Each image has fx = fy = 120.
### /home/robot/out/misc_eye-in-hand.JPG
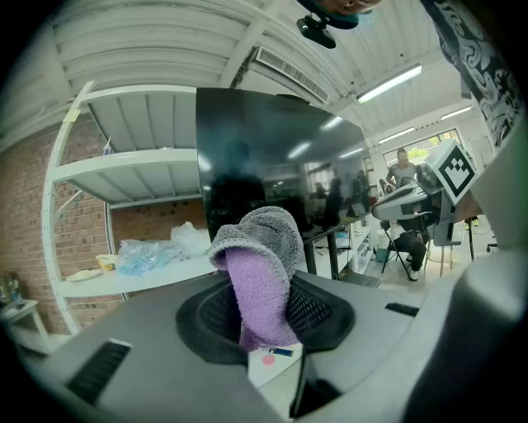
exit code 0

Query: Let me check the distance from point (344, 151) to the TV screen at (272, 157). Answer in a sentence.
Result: Measured in 3D, the distance from point (344, 151) to the TV screen at (272, 157) is 52.4 cm.
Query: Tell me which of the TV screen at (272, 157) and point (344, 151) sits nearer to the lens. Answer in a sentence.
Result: Comparing how far the TV screen at (272, 157) and point (344, 151) are from the camera, the nearer is the TV screen at (272, 157).
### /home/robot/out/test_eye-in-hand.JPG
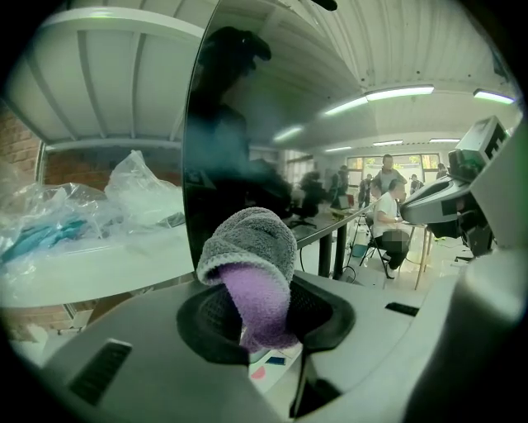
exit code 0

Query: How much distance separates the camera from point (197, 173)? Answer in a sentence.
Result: The distance from the camera to point (197, 173) comes out to 8.4 cm.
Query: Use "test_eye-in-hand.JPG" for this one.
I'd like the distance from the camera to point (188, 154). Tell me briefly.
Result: Point (188, 154) is at a depth of 7.9 cm.
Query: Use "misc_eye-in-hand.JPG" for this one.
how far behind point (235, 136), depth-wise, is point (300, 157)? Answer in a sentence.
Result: The camera's distance to point (300, 157) is greater than its distance to point (235, 136) by 10.5 cm.
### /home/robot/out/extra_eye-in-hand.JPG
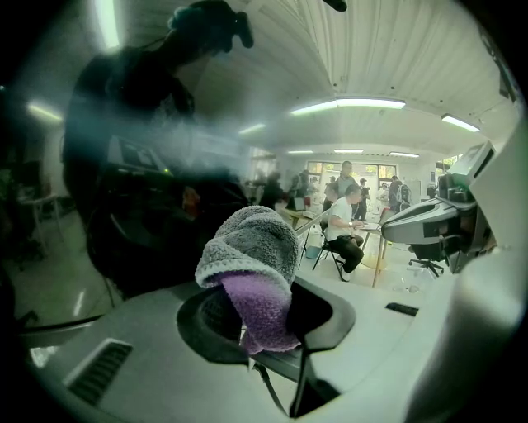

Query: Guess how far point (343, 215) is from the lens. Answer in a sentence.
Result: Seen from the camera, point (343, 215) lies at a depth of 144.5 cm.
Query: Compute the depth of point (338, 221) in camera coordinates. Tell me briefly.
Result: In camera coordinates, point (338, 221) has a depth of 143.5 cm.
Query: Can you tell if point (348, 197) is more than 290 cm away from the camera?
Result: no
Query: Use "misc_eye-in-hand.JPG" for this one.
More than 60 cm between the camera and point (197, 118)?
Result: no
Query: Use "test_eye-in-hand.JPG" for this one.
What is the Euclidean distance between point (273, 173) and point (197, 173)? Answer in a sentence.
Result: The segment joining point (273, 173) and point (197, 173) has a length of 7.6 cm.
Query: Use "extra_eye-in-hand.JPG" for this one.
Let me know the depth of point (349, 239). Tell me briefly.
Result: In camera coordinates, point (349, 239) has a depth of 146.2 cm.
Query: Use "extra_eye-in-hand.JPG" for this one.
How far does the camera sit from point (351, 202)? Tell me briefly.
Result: The scene depth at point (351, 202) is 153.6 cm.
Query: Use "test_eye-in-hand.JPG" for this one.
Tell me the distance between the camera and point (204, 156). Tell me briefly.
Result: The z-distance from the camera to point (204, 156) is 8.6 cm.
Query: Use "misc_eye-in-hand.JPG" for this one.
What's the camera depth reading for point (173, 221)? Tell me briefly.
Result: Point (173, 221) sits 81.9 cm from the camera.
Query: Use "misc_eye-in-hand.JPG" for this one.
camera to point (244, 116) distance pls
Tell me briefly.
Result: Point (244, 116) appears at a camera distance of 40.9 cm.
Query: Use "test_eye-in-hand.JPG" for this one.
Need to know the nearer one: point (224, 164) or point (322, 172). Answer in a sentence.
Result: Comparing how far point (224, 164) and point (322, 172) are from the camera, the nearer is point (224, 164).
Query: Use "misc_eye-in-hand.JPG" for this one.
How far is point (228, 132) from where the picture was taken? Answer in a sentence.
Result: Relative to the camera, point (228, 132) sits at a depth of 38.6 cm.
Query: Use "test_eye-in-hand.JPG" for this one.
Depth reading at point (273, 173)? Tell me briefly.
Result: The camera is separated from point (273, 173) by 12.9 cm.
